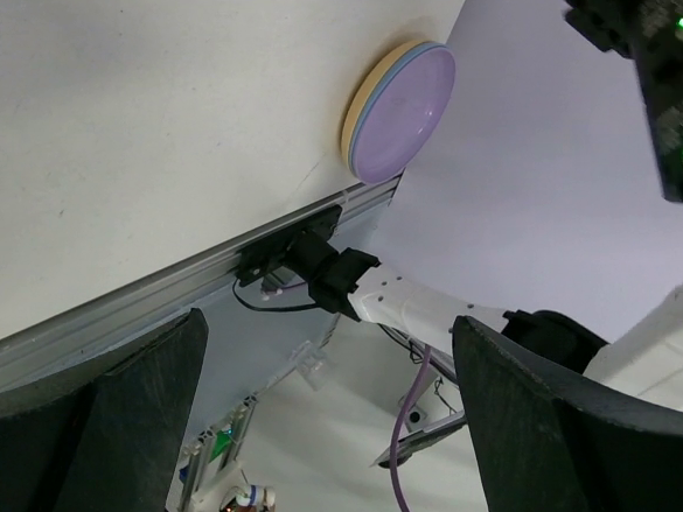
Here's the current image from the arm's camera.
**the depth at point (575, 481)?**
6.9cm

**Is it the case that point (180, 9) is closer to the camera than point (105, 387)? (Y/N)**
N

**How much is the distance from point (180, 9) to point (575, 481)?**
35.0cm

